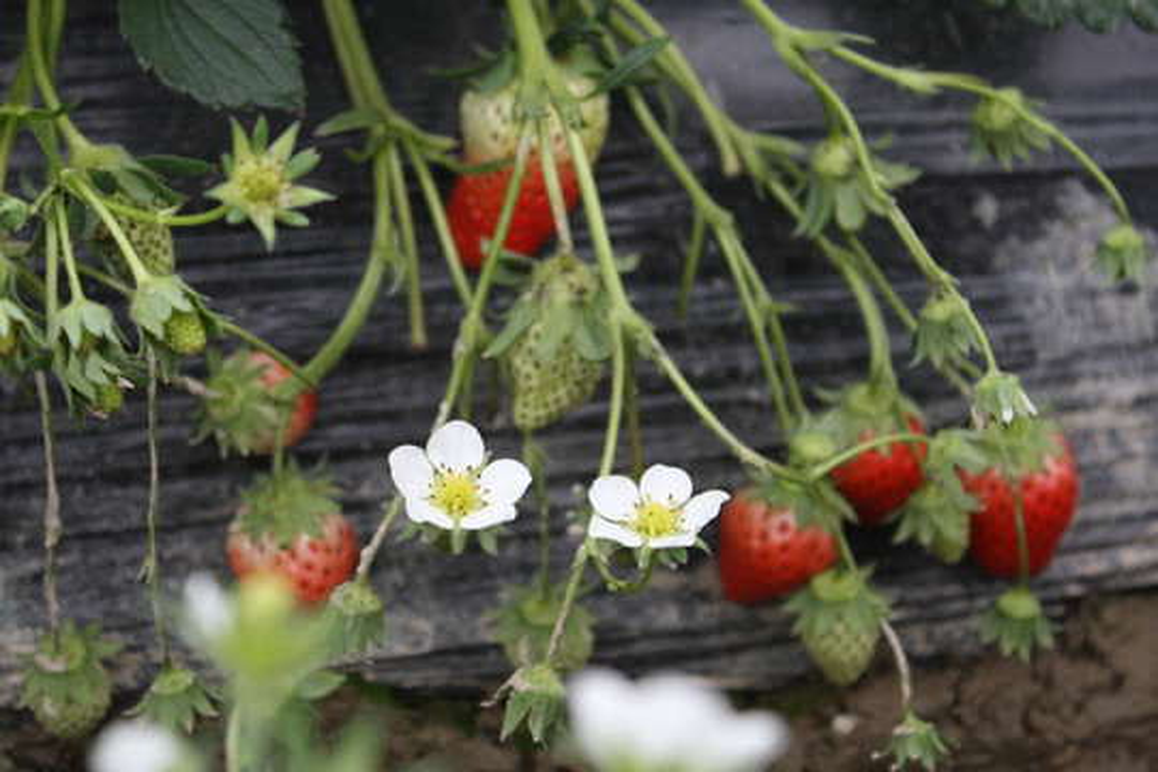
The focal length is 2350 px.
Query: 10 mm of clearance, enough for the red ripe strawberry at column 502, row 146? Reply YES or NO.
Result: NO.
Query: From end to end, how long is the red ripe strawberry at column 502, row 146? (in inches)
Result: 2.0 in.
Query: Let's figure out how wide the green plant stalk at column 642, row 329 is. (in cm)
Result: 0.3 cm.
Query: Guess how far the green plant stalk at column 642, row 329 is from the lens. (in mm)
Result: 446 mm.
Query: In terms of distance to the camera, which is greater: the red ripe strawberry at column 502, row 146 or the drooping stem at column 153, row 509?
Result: The red ripe strawberry.
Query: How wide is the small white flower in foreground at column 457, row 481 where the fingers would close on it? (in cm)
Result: 2.5 cm.
